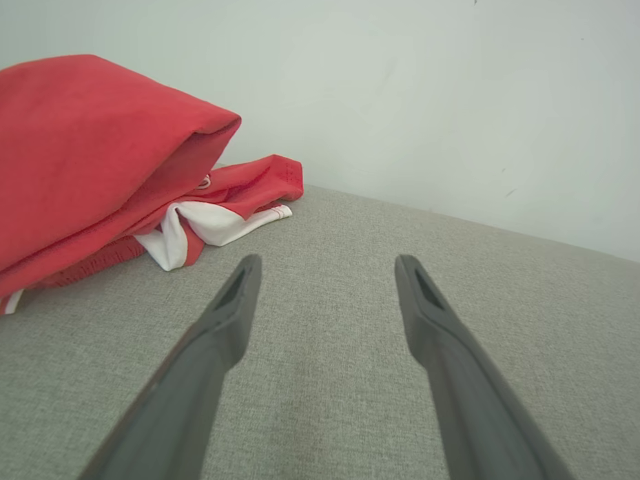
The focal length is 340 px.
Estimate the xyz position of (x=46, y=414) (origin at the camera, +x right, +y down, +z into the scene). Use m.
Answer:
(-0.131, 0.084, 0.158)

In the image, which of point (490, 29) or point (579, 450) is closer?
point (579, 450)

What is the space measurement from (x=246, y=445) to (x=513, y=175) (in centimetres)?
56.2

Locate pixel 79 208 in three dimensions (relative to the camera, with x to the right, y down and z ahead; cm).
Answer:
(-12.6, -1.7, 17.3)

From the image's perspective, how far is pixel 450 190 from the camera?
0.566 metres

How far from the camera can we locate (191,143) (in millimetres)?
203

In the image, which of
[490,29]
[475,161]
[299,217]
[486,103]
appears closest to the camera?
[299,217]

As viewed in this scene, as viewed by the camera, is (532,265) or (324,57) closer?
(532,265)

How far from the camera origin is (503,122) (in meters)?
0.499

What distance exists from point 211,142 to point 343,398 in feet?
0.567

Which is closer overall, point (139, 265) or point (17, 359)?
point (17, 359)

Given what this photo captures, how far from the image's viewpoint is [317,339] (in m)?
0.214

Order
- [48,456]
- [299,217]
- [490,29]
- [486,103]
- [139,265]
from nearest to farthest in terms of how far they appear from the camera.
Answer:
[48,456]
[139,265]
[299,217]
[490,29]
[486,103]

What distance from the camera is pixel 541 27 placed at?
426 mm

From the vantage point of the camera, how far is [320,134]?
20.72 inches

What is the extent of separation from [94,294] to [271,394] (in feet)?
0.428

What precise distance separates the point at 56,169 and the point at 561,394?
1.073ft

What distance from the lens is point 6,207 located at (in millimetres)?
159

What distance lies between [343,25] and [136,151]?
1.250 ft

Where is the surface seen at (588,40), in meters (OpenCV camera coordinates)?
(0.367, -0.272, 0.429)

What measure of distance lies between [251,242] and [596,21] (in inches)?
21.09

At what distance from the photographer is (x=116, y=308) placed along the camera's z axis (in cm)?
20.8

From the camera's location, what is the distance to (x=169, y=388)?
0.205 feet
